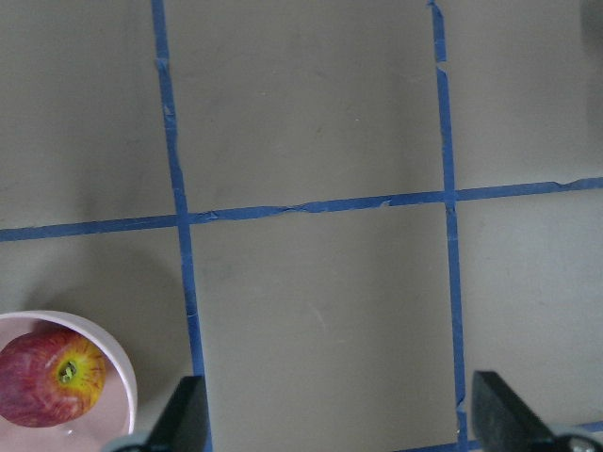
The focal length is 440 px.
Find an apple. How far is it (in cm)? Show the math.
Position in the image: (53, 371)
Opposite edges: (52, 328), (52, 425)
Span in the image = 425 - 328 = 97 px
True span ~ 7.1 cm
Distance from the camera = focal length * true span / span in the image = 440 * 7.1 / 97 = 32.2 cm
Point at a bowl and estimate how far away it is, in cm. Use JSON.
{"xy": [109, 419], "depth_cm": 37.8}
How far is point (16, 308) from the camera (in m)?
0.36
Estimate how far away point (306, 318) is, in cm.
38.3
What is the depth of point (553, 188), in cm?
39.5
